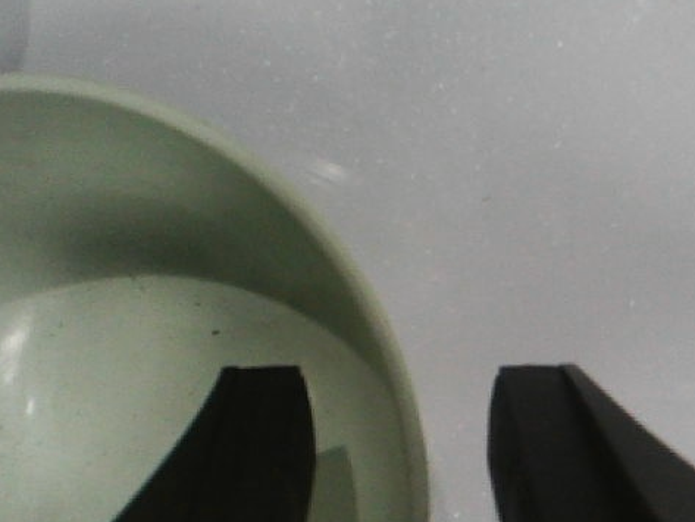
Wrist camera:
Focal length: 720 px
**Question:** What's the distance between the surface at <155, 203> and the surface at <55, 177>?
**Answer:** 0.019m

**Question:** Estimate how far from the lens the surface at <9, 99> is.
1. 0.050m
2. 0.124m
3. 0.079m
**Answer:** 2

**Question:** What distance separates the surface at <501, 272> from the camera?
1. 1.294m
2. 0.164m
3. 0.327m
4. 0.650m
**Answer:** 2

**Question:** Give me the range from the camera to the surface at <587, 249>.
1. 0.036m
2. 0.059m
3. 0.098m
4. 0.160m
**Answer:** 4

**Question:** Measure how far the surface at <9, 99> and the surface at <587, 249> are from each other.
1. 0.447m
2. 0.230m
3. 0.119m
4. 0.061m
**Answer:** 3

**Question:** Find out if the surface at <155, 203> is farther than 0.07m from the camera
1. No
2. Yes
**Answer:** 2

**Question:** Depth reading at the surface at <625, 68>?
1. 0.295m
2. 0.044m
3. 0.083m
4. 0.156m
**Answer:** 4

